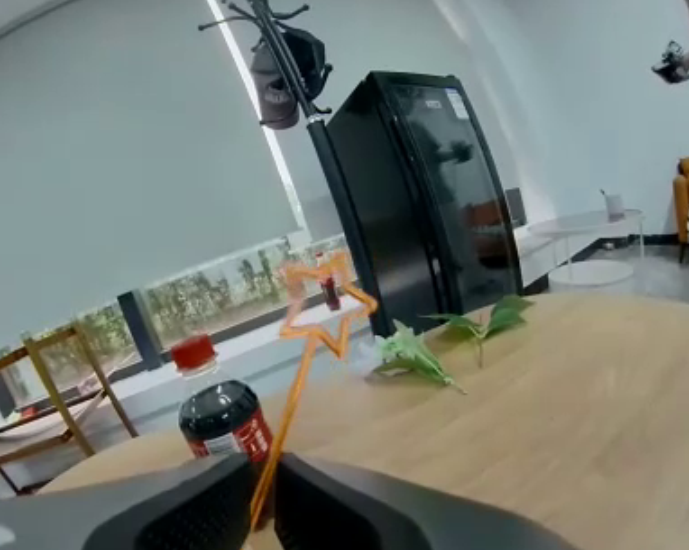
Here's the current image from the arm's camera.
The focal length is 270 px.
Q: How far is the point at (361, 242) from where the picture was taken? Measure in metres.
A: Estimated at 0.740 m.
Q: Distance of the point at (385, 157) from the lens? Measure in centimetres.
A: The depth is 76.1 cm.
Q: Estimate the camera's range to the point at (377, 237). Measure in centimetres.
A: About 87.2 cm from the camera.
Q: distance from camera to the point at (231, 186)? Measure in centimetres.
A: Looks like 106.9 cm.
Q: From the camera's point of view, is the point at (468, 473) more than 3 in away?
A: yep
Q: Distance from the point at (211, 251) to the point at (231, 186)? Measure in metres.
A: approx 0.291 m
